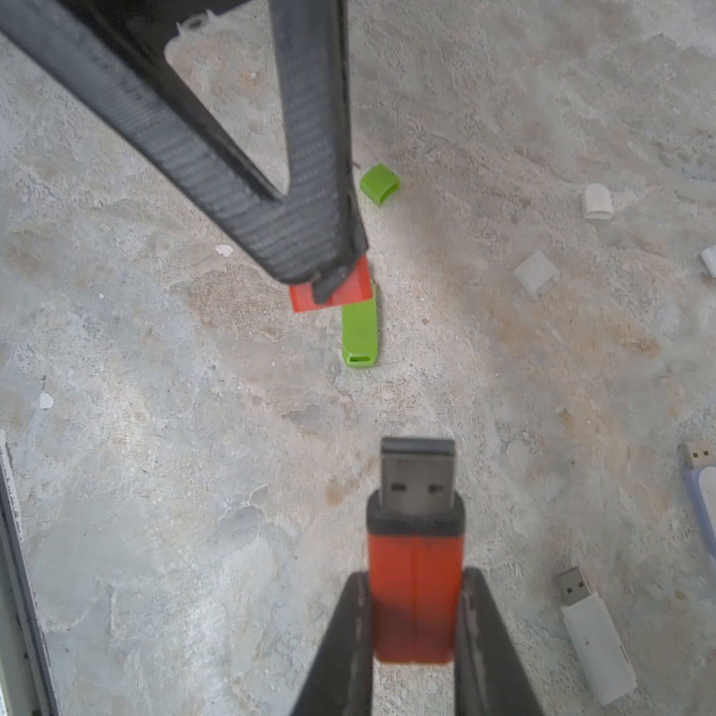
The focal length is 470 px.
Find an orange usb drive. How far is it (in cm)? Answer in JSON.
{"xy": [413, 509], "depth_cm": 8.2}
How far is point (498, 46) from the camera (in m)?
0.325
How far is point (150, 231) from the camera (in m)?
0.263
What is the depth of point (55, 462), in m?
0.224
